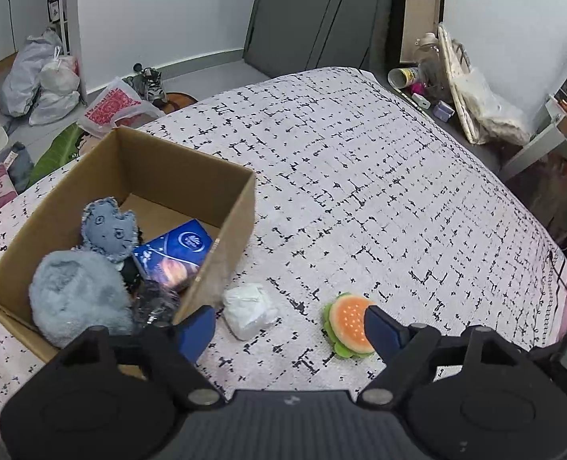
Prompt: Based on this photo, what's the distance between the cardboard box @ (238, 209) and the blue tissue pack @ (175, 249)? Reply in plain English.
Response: The direct distance between the cardboard box @ (238, 209) and the blue tissue pack @ (175, 249) works out to 7.9 centimetres.

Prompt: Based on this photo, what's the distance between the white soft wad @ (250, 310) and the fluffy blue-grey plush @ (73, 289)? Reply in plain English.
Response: The direct distance between the white soft wad @ (250, 310) and the fluffy blue-grey plush @ (73, 289) works out to 14.8 centimetres.

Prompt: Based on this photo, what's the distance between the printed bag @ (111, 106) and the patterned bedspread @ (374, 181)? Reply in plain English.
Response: The direct distance between the printed bag @ (111, 106) and the patterned bedspread @ (374, 181) works out to 101.7 centimetres.

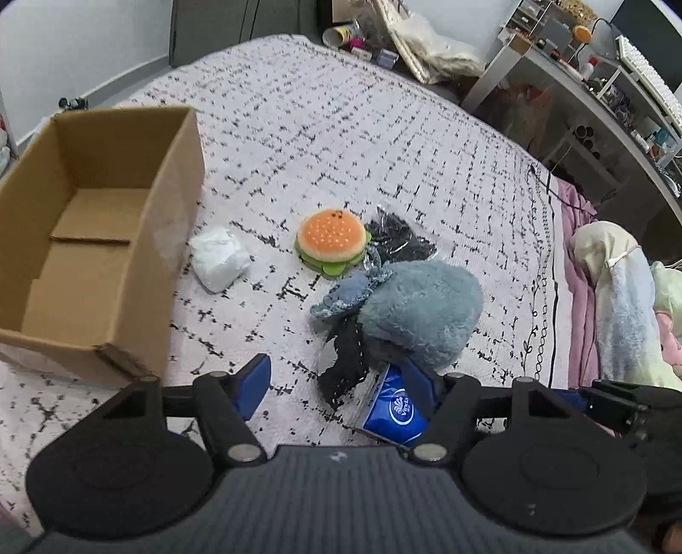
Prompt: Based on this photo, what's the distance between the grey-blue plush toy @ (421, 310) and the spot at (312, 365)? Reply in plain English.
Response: The direct distance between the grey-blue plush toy @ (421, 310) and the spot at (312, 365) works out to 9.2 centimetres.

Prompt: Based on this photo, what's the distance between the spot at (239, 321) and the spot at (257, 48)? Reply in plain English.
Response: The direct distance between the spot at (239, 321) and the spot at (257, 48) works out to 56.9 centimetres.

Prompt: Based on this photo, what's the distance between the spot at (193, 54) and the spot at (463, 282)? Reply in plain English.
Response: The direct distance between the spot at (193, 54) and the spot at (463, 282) works out to 169.9 centimetres.

